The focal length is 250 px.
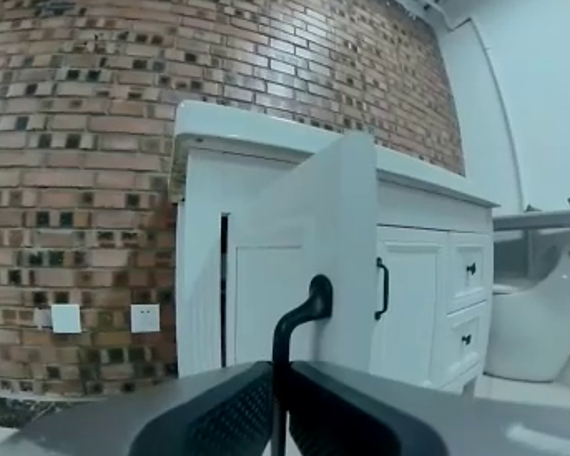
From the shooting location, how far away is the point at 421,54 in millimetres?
1469

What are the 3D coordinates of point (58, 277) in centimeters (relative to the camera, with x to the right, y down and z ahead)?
(-67.0, 14.6, 57.7)

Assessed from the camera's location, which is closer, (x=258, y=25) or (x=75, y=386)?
(x=75, y=386)

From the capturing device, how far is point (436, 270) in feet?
1.908

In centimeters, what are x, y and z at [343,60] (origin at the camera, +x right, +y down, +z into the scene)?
(29.7, -83.0, 110.8)

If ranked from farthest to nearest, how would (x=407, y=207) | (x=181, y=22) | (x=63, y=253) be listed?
(x=181, y=22) > (x=63, y=253) > (x=407, y=207)

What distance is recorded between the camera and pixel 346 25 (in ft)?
3.777

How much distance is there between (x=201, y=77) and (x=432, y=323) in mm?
1065

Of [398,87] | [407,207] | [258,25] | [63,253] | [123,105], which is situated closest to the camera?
[407,207]

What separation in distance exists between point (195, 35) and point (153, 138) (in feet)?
1.530

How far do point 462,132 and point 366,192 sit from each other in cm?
204.1

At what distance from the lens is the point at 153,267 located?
27.95 inches

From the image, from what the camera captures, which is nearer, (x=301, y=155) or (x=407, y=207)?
(x=301, y=155)

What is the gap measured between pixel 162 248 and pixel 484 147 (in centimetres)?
198.3

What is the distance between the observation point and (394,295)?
0.502m

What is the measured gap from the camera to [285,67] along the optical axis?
0.958 metres

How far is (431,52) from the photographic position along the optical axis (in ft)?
5.078

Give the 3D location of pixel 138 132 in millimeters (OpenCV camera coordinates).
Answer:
(-467, -311, 704)

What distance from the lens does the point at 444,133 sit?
1482 mm

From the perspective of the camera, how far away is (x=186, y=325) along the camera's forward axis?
1.057ft

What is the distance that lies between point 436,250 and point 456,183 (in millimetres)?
178

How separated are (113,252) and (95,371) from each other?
0.394m
